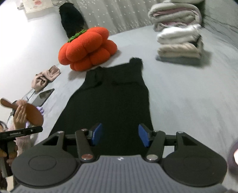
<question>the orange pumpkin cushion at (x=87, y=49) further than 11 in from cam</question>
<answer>yes</answer>
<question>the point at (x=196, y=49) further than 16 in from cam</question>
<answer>no</answer>
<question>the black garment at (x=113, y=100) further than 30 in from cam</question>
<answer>no</answer>
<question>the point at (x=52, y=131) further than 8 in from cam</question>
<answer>yes</answer>
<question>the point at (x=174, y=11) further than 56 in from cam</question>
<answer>no</answer>
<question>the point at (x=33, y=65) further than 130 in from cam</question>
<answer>no</answer>
